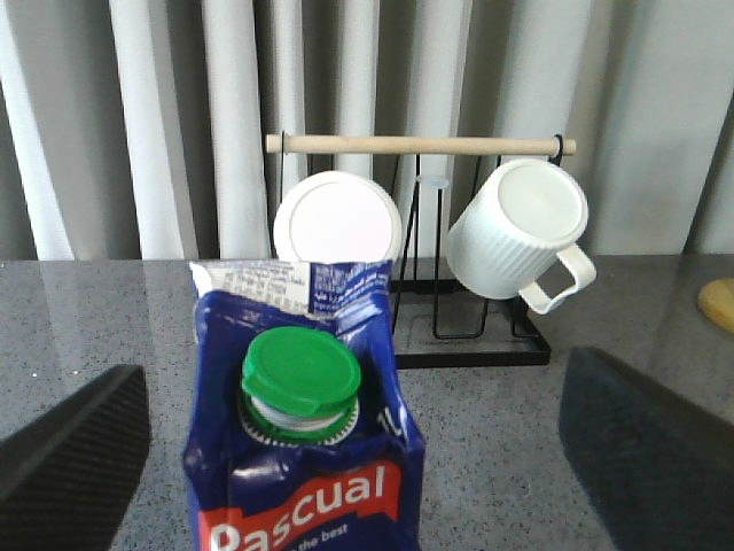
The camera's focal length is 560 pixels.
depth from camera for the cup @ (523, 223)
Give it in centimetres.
39.4
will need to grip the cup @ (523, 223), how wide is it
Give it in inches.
4.0
